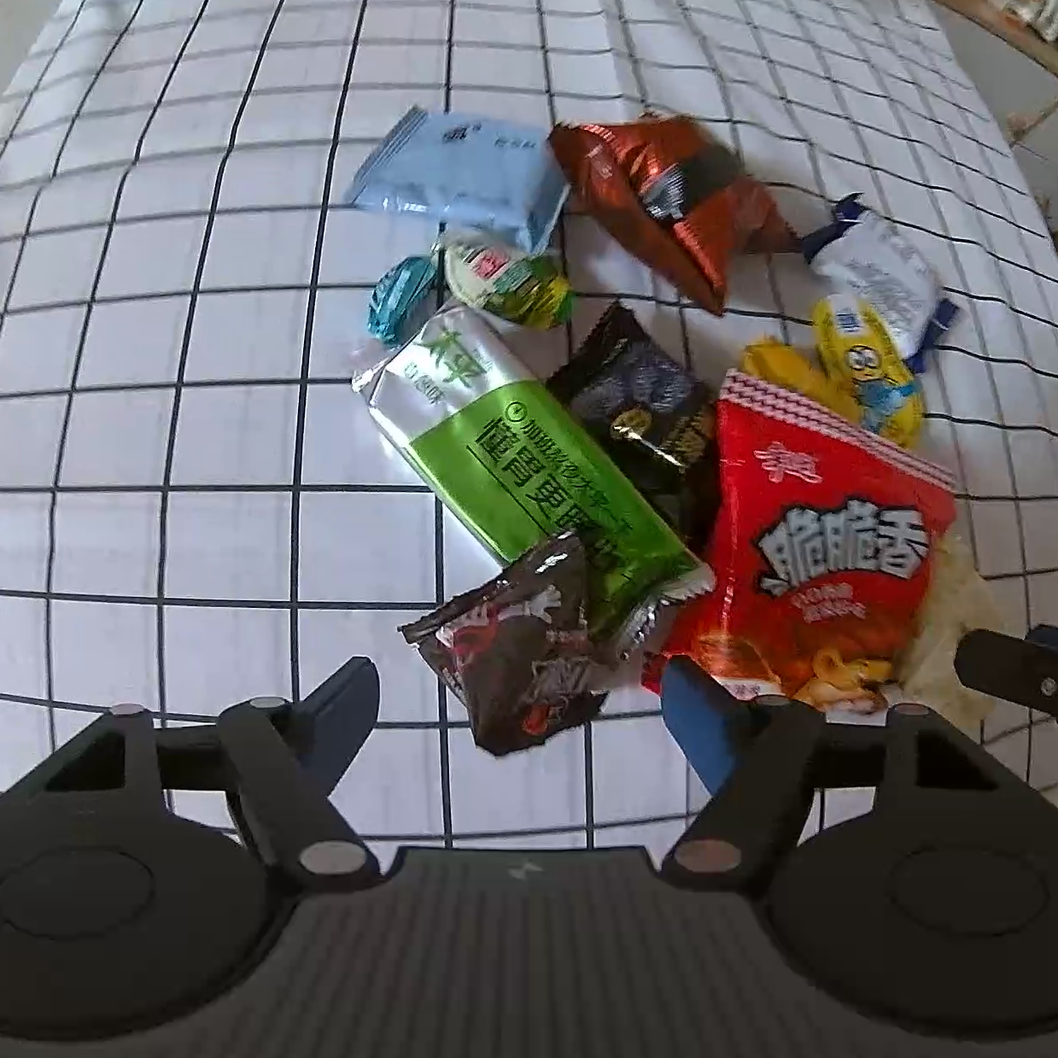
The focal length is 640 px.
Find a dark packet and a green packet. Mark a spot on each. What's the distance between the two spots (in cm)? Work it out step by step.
Dark packet: at (511, 647), depth ≈ 16.9 cm
Green packet: at (469, 416), depth ≈ 19.1 cm
Offset in the image plane ≈ 6.7 cm
Depth offset = 19.1 - 16.9 = 2.2 cm
Total distance = √(offset in the image plane² + depth offset²) = √(6.7² + 2.2²) = 7.1 cm
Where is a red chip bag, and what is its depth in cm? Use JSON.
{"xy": [829, 523], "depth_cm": 18.5}
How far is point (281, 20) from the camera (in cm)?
24.2
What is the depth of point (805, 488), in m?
0.185
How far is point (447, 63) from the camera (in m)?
0.249
